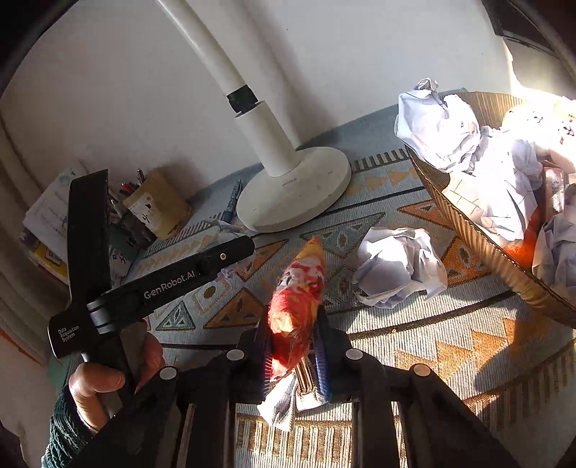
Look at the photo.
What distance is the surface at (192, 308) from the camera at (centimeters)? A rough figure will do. roughly 23 centimeters
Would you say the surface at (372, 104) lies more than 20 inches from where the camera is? no
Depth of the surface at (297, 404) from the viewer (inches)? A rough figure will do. roughly 4 inches
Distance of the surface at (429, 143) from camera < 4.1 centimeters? no
